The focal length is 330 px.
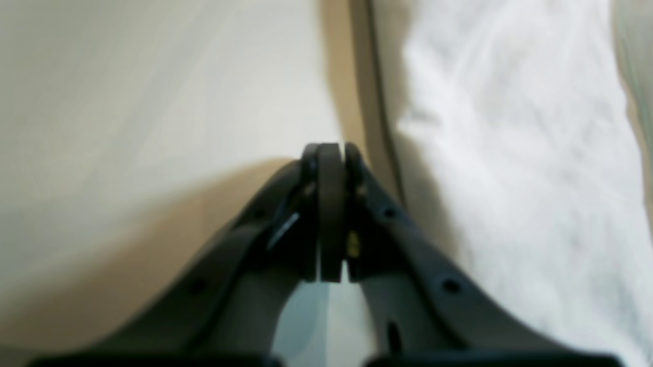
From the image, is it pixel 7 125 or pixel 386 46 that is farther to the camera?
pixel 386 46

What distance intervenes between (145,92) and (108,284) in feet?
0.210

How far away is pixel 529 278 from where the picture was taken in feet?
0.528

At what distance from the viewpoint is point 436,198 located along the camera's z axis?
0.139 meters

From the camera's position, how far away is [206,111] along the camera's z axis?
0.385 ft

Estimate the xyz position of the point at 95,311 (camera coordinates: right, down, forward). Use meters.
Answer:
(-0.072, 0.040, 0.102)

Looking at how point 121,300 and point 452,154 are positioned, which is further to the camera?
point 452,154

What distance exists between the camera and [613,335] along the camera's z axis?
0.181 meters

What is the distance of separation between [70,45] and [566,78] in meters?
0.244

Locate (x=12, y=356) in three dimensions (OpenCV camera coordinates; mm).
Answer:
(-92, 50, 94)

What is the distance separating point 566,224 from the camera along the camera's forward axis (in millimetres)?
177

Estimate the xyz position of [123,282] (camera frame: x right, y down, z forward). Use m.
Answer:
(-0.065, 0.032, 0.105)

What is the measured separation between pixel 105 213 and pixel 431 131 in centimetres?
12.8

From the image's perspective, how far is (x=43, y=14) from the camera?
0.101 metres

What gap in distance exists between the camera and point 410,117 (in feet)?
0.465

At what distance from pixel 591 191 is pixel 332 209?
6.94 inches

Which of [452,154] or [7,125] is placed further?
[452,154]

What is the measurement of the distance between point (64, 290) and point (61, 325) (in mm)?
11

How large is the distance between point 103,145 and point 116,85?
2.0cm

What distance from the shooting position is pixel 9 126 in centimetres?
9.6

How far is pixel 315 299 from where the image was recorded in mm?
129
